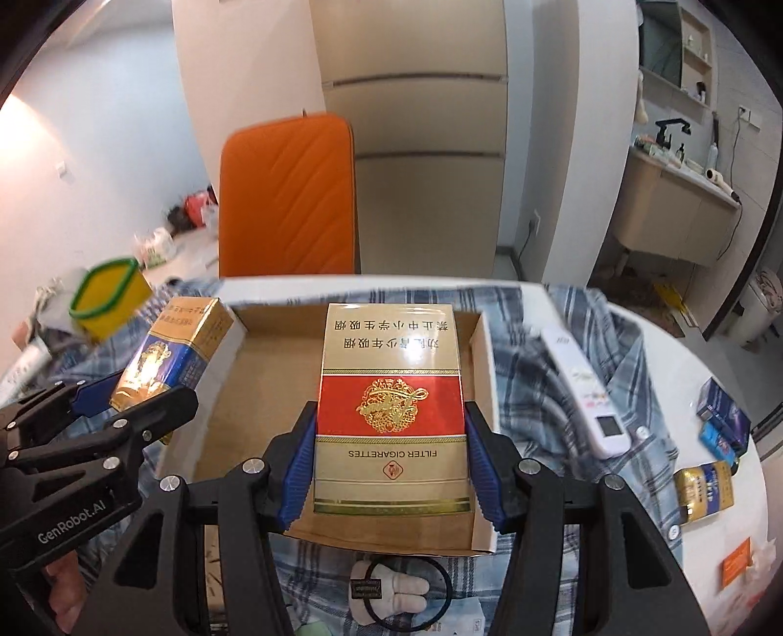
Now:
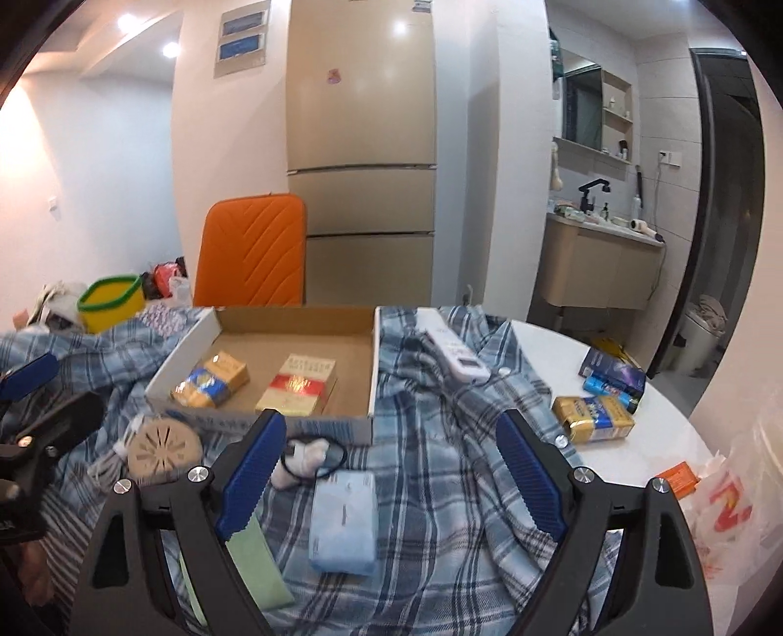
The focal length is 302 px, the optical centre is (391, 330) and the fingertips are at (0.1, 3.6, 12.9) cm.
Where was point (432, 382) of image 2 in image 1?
[560, 448]
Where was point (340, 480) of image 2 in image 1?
[444, 628]
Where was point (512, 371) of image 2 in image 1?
[648, 430]
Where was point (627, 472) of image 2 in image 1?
[707, 554]
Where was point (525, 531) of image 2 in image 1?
out of view
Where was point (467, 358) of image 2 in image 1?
[605, 414]
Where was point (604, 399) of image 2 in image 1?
[719, 470]
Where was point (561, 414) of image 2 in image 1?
[684, 496]
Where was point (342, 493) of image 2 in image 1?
out of view
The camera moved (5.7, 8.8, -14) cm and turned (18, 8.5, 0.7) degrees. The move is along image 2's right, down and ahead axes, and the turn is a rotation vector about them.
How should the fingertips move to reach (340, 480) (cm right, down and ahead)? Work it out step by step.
Match in image 1: (444, 628)
Lens distortion: too large to triangulate
Depth by eye ≈ 19.1 cm
Right of the camera ≈ -3.6 cm
Down from the camera ≈ 10.6 cm
From the fingertips = (right, down, depth) - fingertips = (-3.6, 10.6, 19.1) - (0.1, 3.6, 12.9) = (-3.7, 7.0, 6.2) cm
Would the fingertips close on that exact spot? no
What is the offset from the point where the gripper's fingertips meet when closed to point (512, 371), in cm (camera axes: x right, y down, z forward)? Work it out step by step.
Match in image 1: (648, 430)
Lens distortion: too large to triangulate
Depth by eye ≈ 30.0 cm
Right of the camera ≈ 12.8 cm
Down from the camera ≈ 4.4 cm
From the fingertips = (right, down, depth) - fingertips = (12.8, 4.4, 30.0) - (0.1, 3.6, 12.9) = (12.7, 0.8, 17.1) cm
Would the fingertips close on that exact spot? no
